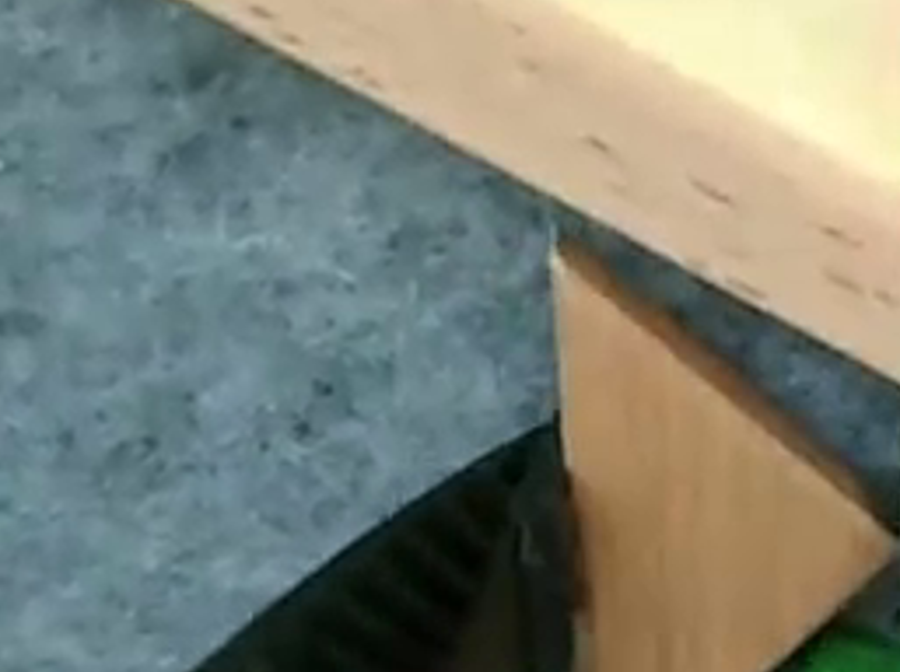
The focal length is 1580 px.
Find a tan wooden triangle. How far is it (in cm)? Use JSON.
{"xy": [723, 530], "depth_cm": 11.7}
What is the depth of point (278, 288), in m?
0.119
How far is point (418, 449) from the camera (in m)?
0.124
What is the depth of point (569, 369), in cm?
11.4
